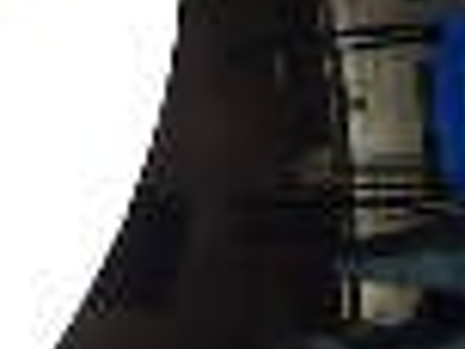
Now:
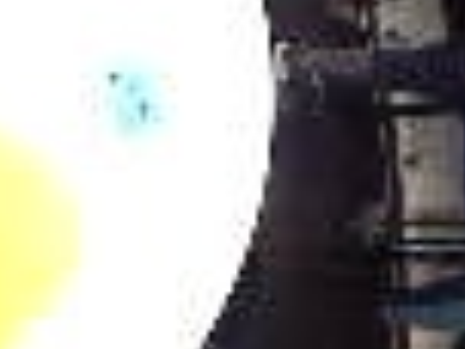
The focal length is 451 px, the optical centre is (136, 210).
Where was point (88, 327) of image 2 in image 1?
out of view
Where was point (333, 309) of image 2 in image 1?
[277, 264]
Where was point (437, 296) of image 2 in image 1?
[392, 248]
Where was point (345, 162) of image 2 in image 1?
[287, 101]
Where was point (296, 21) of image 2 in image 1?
out of view
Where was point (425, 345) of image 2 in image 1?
[378, 303]
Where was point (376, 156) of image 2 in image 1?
[321, 95]
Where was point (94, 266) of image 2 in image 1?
out of view
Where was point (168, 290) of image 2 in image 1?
out of view
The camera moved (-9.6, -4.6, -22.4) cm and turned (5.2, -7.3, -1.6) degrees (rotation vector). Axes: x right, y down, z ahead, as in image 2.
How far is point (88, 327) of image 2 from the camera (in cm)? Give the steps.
In image 1: out of view, so can't triangulate
Depth by eye ≈ 46.6 cm
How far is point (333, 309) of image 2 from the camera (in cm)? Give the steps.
In image 1: (277, 264)
Lens distortion: too large to triangulate
Depth by eye ≈ 184.0 cm
